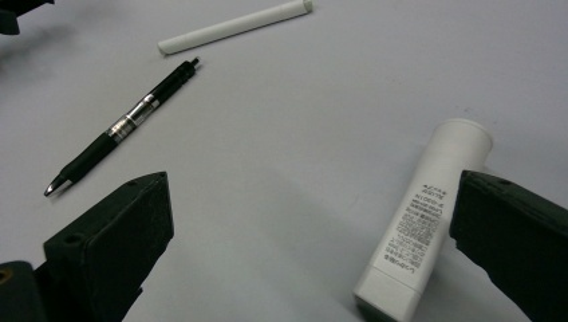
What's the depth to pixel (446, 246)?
4.7 inches.

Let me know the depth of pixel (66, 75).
11.8 inches.

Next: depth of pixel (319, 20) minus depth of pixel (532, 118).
4.0 inches.

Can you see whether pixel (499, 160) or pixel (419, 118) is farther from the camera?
Pixel (419, 118).

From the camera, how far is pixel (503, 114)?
5.9 inches.

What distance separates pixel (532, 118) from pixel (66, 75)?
15.3 inches.

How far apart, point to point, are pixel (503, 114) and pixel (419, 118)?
1.6 inches.

